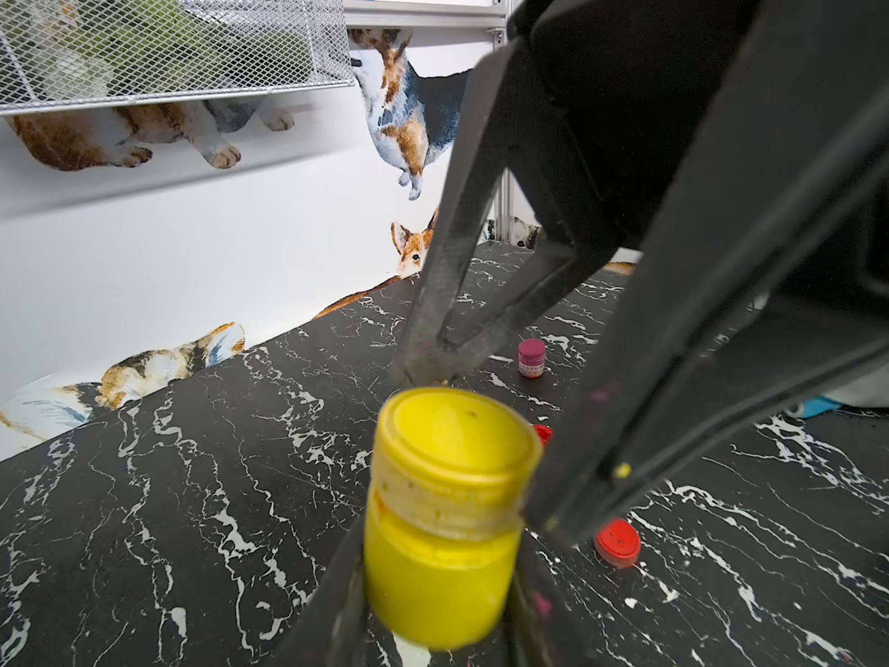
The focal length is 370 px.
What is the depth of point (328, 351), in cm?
56.7
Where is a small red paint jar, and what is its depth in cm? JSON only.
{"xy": [532, 364], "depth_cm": 46.9}
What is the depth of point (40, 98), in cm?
31.9
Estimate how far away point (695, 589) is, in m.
0.27
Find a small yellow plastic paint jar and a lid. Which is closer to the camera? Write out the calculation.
Small yellow plastic paint jar: at (458, 450), depth: about 7.0 cm
Lid: at (617, 543), depth: about 29.5 cm
Depths: 7.0 < 29.5
Answer: small yellow plastic paint jar
